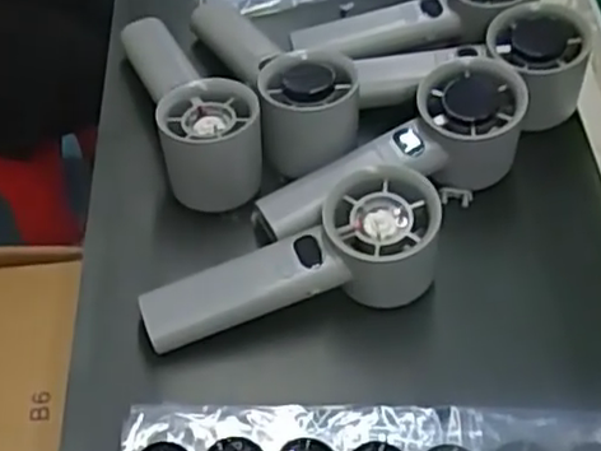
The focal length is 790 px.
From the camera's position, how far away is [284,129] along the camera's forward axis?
439mm

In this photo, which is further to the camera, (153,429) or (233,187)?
(233,187)

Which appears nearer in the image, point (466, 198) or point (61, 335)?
point (466, 198)

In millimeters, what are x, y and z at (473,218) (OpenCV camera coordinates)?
(102, -4, 490)

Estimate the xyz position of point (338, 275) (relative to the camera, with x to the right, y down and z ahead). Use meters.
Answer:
(0.018, 0.025, 0.407)

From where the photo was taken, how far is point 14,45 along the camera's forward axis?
846 millimetres

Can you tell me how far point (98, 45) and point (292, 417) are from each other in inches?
22.28

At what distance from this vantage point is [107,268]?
454 millimetres

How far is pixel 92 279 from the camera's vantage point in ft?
1.467

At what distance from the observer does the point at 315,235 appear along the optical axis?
1.355 ft

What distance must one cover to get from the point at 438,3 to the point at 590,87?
0.113 m

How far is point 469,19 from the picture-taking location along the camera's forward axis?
1.684 ft

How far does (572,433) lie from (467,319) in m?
0.127

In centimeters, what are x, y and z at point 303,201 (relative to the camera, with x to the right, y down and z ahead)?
(0.1, -1.3, 44.2)

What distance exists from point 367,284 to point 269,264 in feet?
0.174

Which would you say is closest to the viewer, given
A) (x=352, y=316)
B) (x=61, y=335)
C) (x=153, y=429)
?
(x=153, y=429)

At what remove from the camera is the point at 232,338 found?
43.1 centimetres

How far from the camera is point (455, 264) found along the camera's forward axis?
19.62 inches

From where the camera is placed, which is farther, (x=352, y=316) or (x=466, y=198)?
(x=466, y=198)

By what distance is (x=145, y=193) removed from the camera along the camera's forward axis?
0.473m

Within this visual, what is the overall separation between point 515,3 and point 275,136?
0.178 meters

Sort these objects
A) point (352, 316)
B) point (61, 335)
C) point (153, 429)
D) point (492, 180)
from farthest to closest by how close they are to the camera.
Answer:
1. point (61, 335)
2. point (492, 180)
3. point (352, 316)
4. point (153, 429)

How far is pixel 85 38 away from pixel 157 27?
0.336 meters
